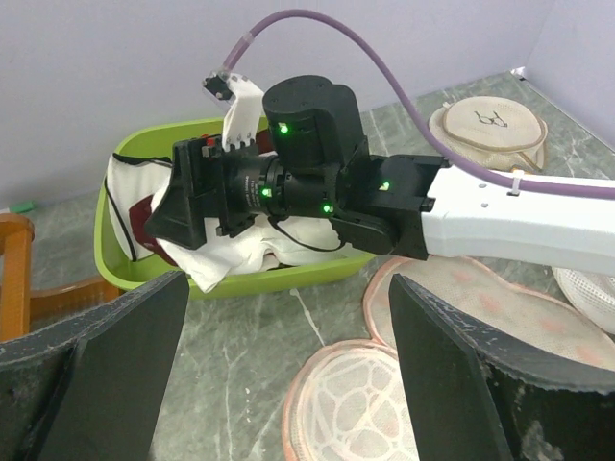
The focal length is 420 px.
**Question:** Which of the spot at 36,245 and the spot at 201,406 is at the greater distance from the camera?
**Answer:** the spot at 36,245

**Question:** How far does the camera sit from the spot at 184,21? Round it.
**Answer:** 52cm

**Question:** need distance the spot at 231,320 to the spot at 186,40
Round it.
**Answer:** 37cm

